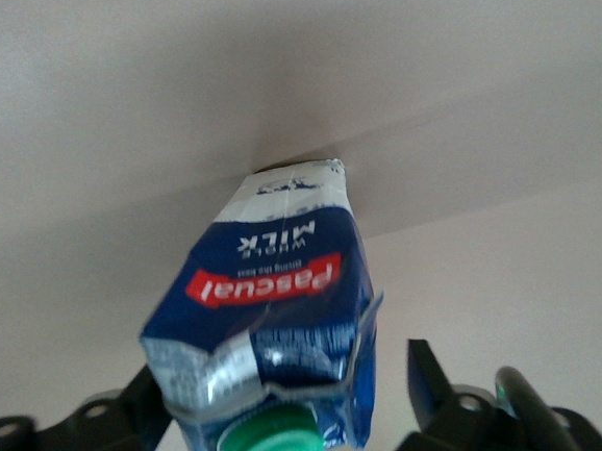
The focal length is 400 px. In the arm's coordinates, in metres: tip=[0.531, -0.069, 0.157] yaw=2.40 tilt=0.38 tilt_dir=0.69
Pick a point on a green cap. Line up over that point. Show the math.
Green cap: pixel (285, 427)
Going straight down, the gripper lands at: (316, 181)
Error right in the image: about 0.002 m
Error up in the image: about 0.020 m (measured in the arm's xy plane; from this camera angle, the point appears below the landing spot)
Image right, in the arm's axes = (cos(yaw), sin(yaw)) = (cos(2.40), sin(2.40)) = (-0.737, 0.675)
Image up, in the arm's axes = (-sin(yaw), cos(yaw)) = (-0.675, -0.737)
Move = error right * image right + error up * image up = 0.002 * (-0.737, 0.675) + 0.020 * (-0.675, -0.737) = (-0.015, -0.013) m
Target = tip + move = (0.531, -0.069) + (-0.015, -0.013) = (0.516, -0.082) m
Distance to move = sqrt((-0.015)^2 + (-0.013)^2) = 0.01985 m
Lined up before the move (within 0.02 m)? 0.01985 < 0.02, so yes
